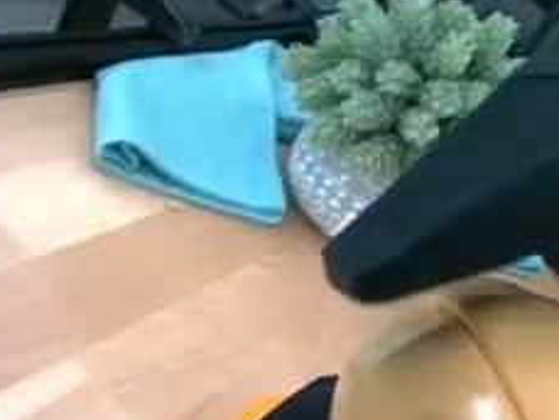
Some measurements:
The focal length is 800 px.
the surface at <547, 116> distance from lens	8 cm
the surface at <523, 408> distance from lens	7 cm
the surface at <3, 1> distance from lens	223 cm
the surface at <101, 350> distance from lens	32 cm
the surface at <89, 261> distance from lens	36 cm
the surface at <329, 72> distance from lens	42 cm
